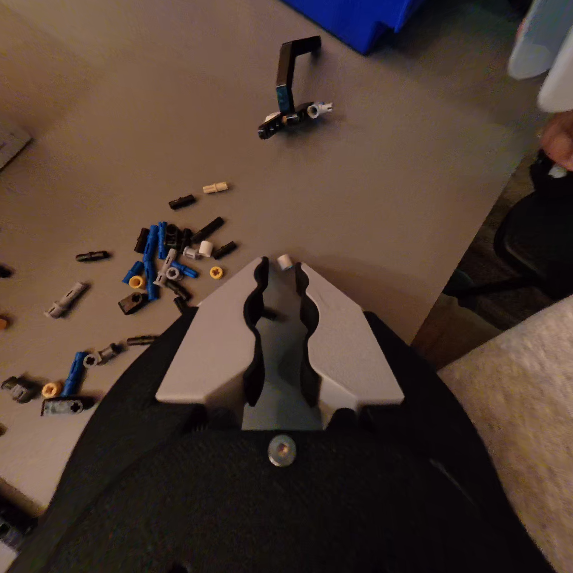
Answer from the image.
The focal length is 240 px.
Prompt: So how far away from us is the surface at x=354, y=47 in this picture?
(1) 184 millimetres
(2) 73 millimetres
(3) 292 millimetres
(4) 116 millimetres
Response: 1

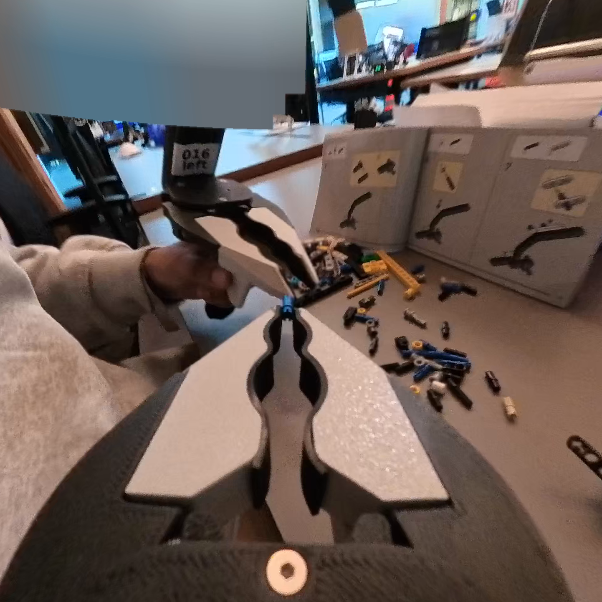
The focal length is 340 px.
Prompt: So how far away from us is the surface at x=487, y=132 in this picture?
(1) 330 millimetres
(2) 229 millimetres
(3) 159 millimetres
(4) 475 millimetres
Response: 1

